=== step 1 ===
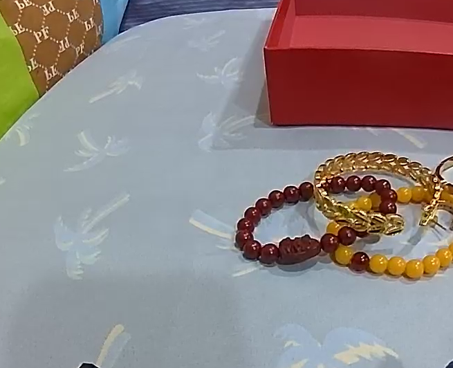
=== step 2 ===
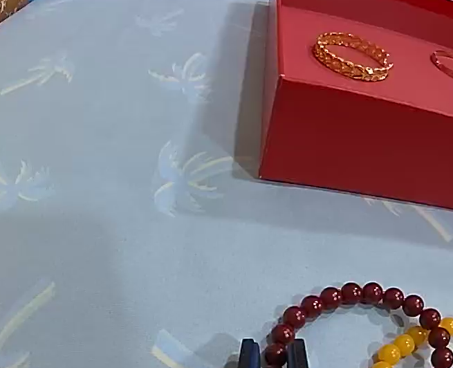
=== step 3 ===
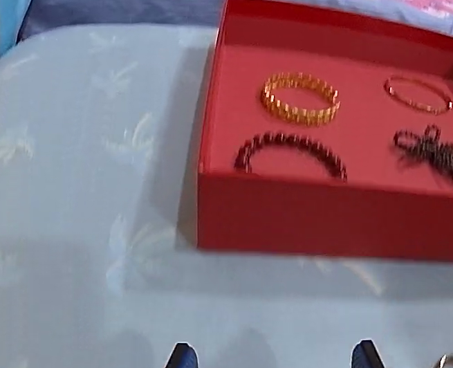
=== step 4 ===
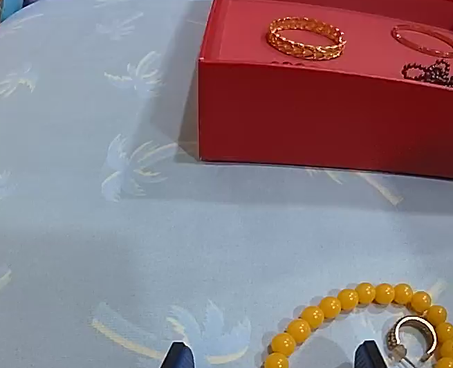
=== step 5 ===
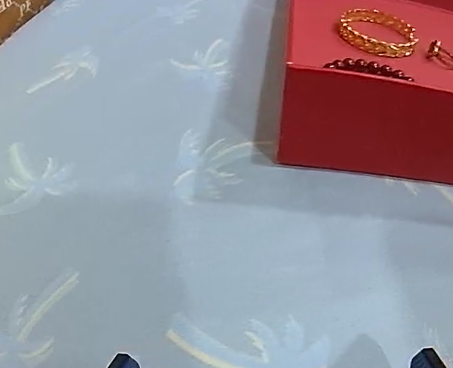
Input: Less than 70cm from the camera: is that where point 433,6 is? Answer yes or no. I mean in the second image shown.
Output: Yes
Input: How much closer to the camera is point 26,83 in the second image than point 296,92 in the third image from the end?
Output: 9.2cm
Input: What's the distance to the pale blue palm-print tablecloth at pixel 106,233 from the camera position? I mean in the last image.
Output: 15.8cm
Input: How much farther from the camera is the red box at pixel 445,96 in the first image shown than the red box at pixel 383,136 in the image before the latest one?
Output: 4.1cm
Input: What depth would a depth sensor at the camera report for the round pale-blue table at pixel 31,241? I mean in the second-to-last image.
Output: 15.3cm
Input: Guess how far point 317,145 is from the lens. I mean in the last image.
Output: 16.9cm
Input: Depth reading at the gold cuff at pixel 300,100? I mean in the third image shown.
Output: 30.7cm
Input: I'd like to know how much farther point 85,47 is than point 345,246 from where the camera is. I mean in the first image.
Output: 26.5cm
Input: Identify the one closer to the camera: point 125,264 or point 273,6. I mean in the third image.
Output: Point 125,264
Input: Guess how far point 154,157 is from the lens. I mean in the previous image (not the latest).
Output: 19.1cm
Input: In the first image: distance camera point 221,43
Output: 38.5cm
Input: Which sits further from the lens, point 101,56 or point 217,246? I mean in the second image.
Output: Point 101,56
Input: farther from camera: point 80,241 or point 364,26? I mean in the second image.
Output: Point 364,26
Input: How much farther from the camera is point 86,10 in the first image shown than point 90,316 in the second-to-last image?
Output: 28.7cm
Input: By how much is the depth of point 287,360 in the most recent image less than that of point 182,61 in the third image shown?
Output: 22.0cm
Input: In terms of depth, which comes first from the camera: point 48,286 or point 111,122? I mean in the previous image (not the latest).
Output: Point 48,286
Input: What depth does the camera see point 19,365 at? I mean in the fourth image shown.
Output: 11.6cm
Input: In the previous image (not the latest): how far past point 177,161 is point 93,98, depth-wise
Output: 3.8cm
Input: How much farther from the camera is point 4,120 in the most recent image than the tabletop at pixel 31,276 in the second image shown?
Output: 7.8cm
